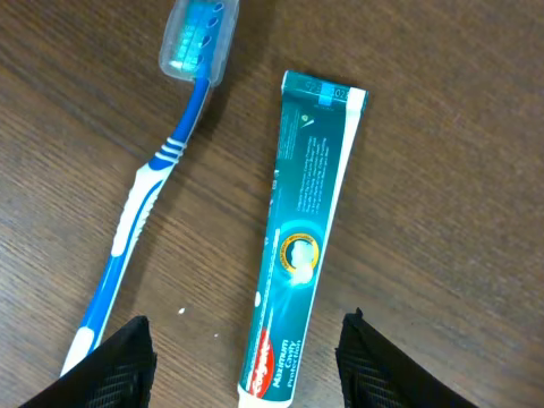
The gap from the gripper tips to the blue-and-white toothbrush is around 11 centimeters.
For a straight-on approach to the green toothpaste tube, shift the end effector 3 centimeters to the right and 4 centimeters up.
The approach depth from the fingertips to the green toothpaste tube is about 8 centimeters.
